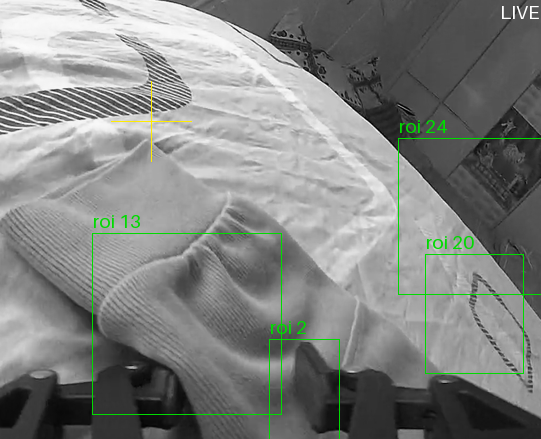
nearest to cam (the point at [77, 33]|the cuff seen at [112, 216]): cuff seen at [112, 216]
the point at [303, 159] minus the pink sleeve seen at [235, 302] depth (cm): 15.7
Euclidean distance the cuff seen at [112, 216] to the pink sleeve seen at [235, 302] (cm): 5.4
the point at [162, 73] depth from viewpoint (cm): 26.6
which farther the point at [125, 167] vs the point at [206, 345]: point at [125, 167]
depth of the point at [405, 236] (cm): 33.0
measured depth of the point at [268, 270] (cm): 17.5
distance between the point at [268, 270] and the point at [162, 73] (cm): 16.5
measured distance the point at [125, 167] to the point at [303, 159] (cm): 16.0
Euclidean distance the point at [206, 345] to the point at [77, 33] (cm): 22.0
